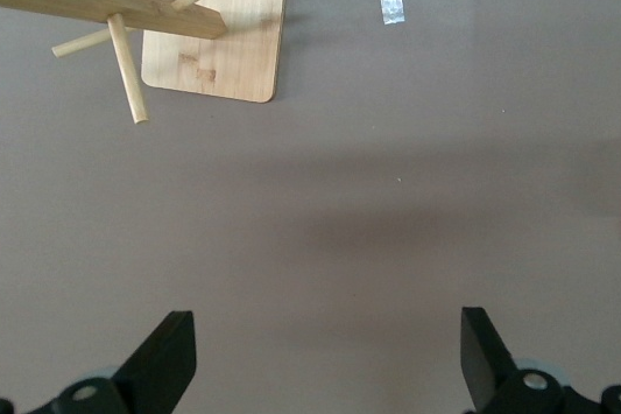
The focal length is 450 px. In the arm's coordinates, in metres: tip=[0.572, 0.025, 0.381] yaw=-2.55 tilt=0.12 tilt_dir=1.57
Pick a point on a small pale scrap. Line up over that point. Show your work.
Small pale scrap: at (393, 9)
Going straight down, the gripper lands at: (372, 140)
Error right in the image ≈ 0.027 m
Error up in the image ≈ 0.150 m
Image right, in the arm's axes = (cos(yaw), sin(yaw)) = (cos(-2.55), sin(-2.55)) = (-0.830, -0.558)
Image up, in the arm's axes = (-sin(yaw), cos(yaw)) = (0.558, -0.830)
Move = error right · image right + error up · image up = 0.027 · (-0.830, -0.558) + 0.150 · (0.558, -0.830) = (0.061, -0.140) m
New position = tip + move = (0.572, 0.025) + (0.061, -0.140) = (0.633, -0.115) m
Length of the move = √(0.061² + (-0.140)²) = 0.153 m
Lined up to begin with (within 0.02 m)? 0.153 ≥ 0.02, so no
